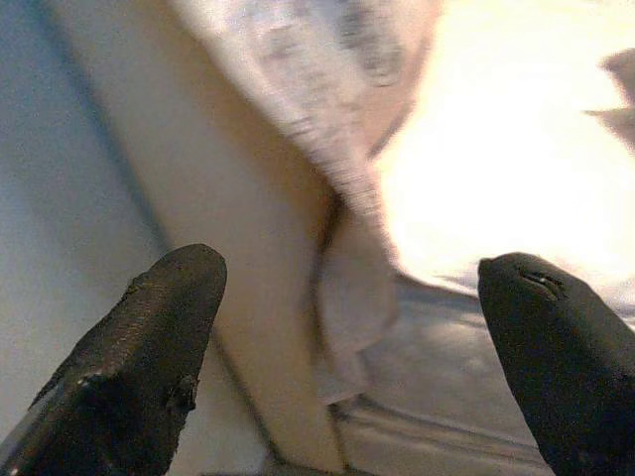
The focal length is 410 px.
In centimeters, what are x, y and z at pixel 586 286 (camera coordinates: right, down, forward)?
(5.0, 0.8, 7.7)

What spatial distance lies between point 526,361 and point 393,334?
1.199 ft

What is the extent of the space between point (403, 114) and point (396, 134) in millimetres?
34

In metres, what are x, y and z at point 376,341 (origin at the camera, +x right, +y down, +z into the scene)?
(0.060, 0.112, 0.450)

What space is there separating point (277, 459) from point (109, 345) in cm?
81.8

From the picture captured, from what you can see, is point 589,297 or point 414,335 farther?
point 414,335

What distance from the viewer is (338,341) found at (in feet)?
1.398

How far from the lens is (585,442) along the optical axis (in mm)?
65

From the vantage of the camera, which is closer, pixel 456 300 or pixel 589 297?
pixel 589 297

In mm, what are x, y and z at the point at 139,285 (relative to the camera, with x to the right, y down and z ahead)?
(-34, 8, 75)

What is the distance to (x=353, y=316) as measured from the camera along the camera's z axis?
16.27 inches

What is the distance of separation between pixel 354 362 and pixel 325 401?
0.381 feet

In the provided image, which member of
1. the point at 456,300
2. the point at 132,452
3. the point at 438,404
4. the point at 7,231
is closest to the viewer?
the point at 132,452

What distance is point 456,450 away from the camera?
0.532m

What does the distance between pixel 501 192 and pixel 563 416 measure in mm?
408

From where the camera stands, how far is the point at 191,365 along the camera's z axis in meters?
0.078

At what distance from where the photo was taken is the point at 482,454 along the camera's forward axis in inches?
20.21

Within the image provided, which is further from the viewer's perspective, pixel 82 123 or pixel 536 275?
pixel 82 123

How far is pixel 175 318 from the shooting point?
71 mm

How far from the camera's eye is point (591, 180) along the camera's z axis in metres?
0.444

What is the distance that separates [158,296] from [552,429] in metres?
0.075

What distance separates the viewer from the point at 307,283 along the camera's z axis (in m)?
0.432

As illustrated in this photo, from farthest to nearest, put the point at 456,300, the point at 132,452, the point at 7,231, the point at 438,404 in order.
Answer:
the point at 438,404
the point at 456,300
the point at 7,231
the point at 132,452
